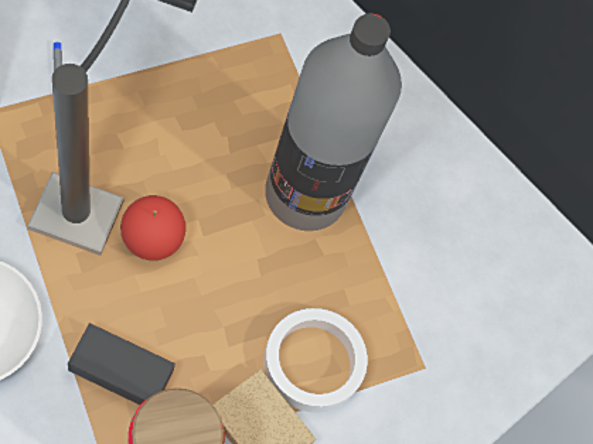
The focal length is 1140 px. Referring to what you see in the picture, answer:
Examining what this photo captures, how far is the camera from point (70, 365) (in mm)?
1070

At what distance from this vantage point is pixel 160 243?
3.630 feet

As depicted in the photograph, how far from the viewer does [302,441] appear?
1079 millimetres

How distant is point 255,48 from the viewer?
50.00 inches

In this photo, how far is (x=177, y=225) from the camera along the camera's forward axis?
1115 millimetres

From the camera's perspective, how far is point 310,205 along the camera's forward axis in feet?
3.723

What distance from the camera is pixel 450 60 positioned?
150.9cm

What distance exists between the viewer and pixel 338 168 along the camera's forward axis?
105.9 centimetres

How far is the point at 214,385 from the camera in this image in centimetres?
111.0
